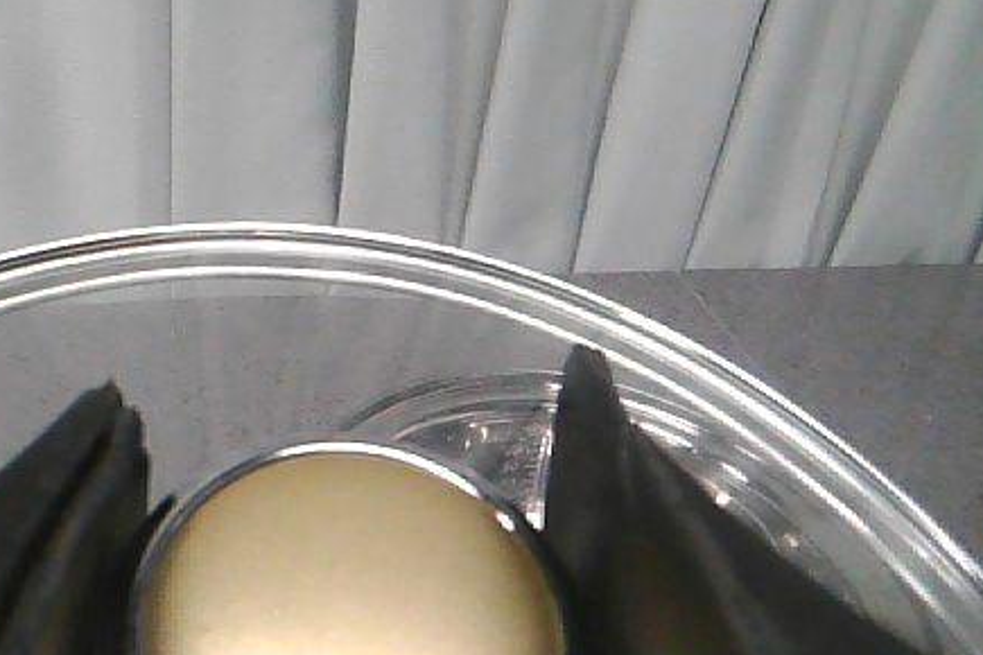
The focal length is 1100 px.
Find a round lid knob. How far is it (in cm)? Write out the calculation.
Pixel: (346, 613)
Opposite edges: (139, 653), (558, 602)
Apparent size = √((558 - 139)² + (653 - 602)²) = 422 px
Physical size ≈ 3.7 cm
Depth = focal length · physical size / apparent size = 1100 · 3.7 / 422 = 9.6 cm
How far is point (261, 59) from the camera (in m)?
0.713
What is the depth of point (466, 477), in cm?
10.9
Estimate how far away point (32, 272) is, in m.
0.203
